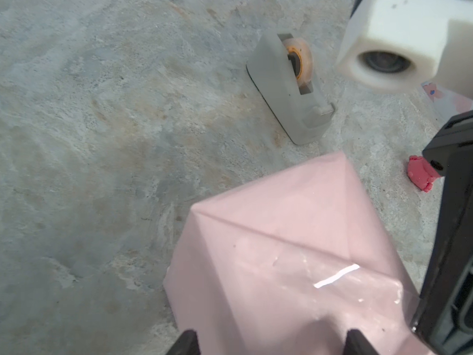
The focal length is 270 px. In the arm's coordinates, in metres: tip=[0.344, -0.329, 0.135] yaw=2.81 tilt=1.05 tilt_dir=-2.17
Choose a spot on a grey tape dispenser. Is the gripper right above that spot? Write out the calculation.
Grey tape dispenser: pixel (287, 92)
Where the gripper would land: (275, 338)
Offset right in the picture: about 0.053 m
Offset up in the picture: about 0.223 m
Picture right, in the arm's axes = (cos(yaw), sin(yaw)) = (cos(2.81), sin(2.81)) = (-0.946, 0.326)
Picture up, in the arm's axes = (-sin(yaw), cos(yaw)) = (-0.326, -0.946)
Move = offset right * picture right + offset up * picture up = 0.053 * (-0.946, 0.326) + 0.223 * (-0.326, -0.946) = (-0.123, -0.194) m
New position = tip + move = (0.344, -0.329) + (-0.123, -0.194) = (0.221, -0.523) m
Length of the move = sqrt((-0.123)^2 + (-0.194)^2) = 0.230 m
Lined up (within 0.02 m)? 0.230 >= 0.02, so no
